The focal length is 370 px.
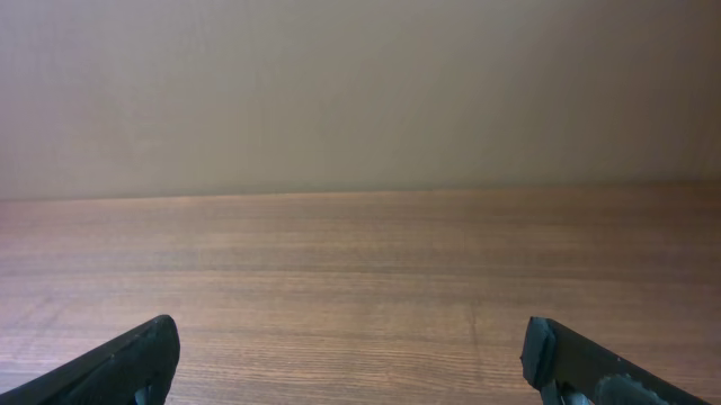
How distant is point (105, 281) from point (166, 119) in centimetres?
30.3

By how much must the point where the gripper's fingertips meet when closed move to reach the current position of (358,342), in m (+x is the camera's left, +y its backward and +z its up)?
(-0.002, -0.238, -0.094)

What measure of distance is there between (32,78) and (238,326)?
0.61 m

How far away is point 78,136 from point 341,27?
0.52 meters

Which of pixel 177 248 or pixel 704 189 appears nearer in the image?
pixel 177 248

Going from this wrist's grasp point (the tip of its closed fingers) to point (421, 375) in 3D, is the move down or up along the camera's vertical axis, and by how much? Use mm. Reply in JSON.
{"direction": "down", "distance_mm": 107}

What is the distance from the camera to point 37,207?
687 mm

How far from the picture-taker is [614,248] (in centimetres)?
43.1

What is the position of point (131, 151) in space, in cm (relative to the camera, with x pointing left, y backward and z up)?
(41.2, -66.3, 9.2)

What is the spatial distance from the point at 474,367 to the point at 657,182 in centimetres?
50.6

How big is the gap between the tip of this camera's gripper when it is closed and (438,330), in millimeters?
270

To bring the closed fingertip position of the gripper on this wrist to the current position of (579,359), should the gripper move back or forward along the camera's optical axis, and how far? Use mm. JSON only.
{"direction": "back", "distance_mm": 20}

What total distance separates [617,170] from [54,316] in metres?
0.80

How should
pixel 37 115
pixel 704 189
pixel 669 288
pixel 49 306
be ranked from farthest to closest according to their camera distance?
pixel 37 115, pixel 704 189, pixel 49 306, pixel 669 288

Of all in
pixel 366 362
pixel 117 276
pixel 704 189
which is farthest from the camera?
pixel 704 189

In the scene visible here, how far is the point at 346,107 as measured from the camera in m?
0.59

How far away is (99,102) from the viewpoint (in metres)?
0.63

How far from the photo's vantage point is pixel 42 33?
0.58 metres

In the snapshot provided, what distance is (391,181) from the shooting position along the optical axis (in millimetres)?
641

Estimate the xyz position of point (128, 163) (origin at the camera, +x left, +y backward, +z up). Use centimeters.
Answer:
(42.3, -67.4, 7.0)

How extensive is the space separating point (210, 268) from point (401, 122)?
1.182ft

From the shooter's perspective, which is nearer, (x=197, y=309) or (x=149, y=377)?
(x=149, y=377)

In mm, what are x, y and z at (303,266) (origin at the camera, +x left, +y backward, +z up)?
(65, -448, -79)

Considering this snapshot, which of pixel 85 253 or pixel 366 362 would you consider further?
pixel 85 253

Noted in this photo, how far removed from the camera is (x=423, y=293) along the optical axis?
0.39m

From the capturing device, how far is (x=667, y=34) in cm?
50.2

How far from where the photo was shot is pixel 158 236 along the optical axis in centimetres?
54.3
